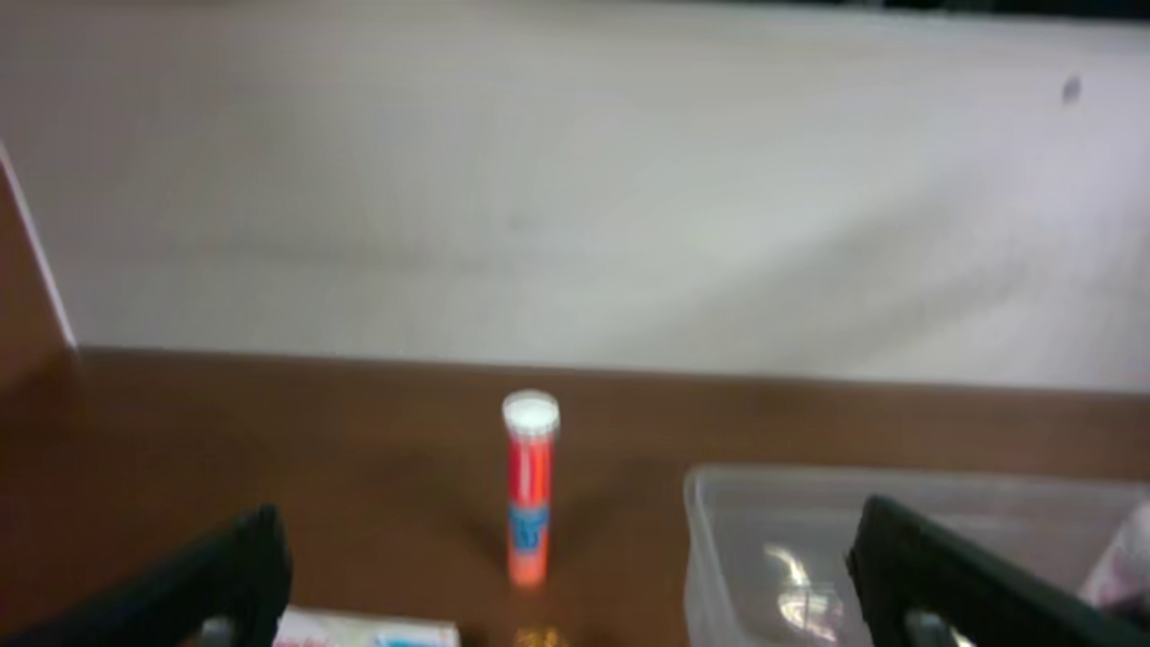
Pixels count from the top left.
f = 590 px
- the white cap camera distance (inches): 13.9
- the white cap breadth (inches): 1.3
